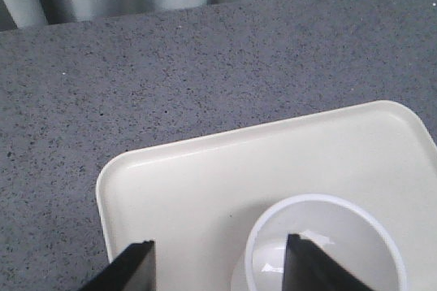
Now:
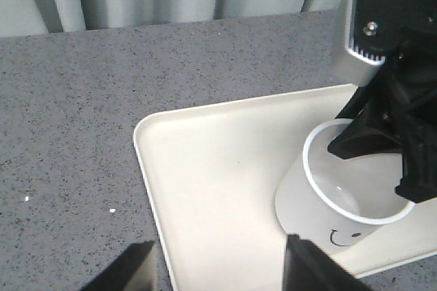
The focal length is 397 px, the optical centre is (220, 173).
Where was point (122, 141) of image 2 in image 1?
[84, 188]
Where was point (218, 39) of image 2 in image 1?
[211, 34]
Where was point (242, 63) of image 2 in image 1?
[241, 70]
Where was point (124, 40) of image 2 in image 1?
[92, 39]
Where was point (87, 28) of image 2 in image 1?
[47, 20]
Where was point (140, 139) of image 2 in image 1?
[106, 188]
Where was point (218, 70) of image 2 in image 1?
[211, 80]
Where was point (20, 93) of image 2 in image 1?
out of view
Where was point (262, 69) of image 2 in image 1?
[266, 77]
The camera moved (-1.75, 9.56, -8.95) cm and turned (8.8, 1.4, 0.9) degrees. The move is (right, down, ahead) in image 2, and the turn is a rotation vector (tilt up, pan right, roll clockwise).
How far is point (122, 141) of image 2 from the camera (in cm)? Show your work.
In image 1: (84, 188)
Lens distortion: small
With the camera's turn undone = (84, 188) rotated by (-8.8, -1.4, -0.9) degrees = (71, 253)
Shift in y = 253 - 141 = 112 px
Pixels from centre = 253 - 173 = 80 px
Depth = (focal length × move down - pixels from centre × move ahead) / shift = (397 × 9.56 - 80 × (-8.95)) / 112 = (3795.32 - (-716)) / 112 = 4511.32 / 112 = 40.3 cm
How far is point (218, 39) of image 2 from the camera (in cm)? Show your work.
In image 1: (211, 34)
Lens distortion: small
With the camera's turn undone = (211, 34) rotated by (-8.8, -1.4, -0.9) degrees = (200, 100)
Shift in y = 100 - 39 = 61 px
Pixels from centre = 100 - 173 = -73 px
Depth = (focal length × move down - pixels from centre × move ahead) / shift = (397 × 9.56 - (-73) × (-8.95)) / 61 = (3795.32 - 653.35) / 61 = 3141.97 / 61 = 51.5 cm
